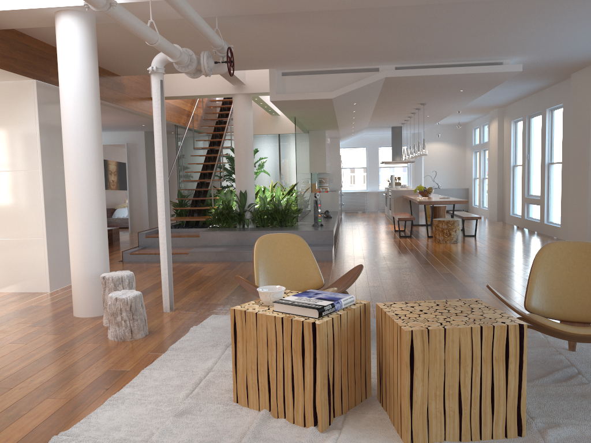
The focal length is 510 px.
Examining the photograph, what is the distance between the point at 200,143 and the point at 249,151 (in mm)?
3565

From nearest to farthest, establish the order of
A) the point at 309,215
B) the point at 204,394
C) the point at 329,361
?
the point at 329,361
the point at 204,394
the point at 309,215

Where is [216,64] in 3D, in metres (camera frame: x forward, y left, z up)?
(4.95, 0.77, 1.52)

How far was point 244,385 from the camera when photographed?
2.62m

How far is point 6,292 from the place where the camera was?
5631mm

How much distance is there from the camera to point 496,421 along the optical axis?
2251mm

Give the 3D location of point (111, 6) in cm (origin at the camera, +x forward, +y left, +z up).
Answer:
(306, 110, 128)

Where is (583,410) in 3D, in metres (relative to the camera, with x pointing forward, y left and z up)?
(2.51, -1.41, -0.93)

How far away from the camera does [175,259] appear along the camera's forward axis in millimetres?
7467

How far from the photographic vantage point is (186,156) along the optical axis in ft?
35.1

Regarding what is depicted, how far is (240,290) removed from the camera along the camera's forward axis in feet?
17.8

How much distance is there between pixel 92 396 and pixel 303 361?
1.28 m

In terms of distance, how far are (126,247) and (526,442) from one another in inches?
321

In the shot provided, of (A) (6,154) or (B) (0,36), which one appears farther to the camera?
(A) (6,154)

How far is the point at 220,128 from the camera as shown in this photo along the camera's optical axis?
11.0 metres

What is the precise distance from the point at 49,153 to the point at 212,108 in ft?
21.2

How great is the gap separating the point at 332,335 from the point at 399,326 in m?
0.33

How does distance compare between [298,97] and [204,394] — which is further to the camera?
[298,97]

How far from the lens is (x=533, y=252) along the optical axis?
753cm

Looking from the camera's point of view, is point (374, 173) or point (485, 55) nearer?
point (485, 55)

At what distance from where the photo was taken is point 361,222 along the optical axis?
1295 cm

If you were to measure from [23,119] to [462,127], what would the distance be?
44.1 ft

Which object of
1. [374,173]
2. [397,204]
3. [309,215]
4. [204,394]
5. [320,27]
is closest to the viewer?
[204,394]
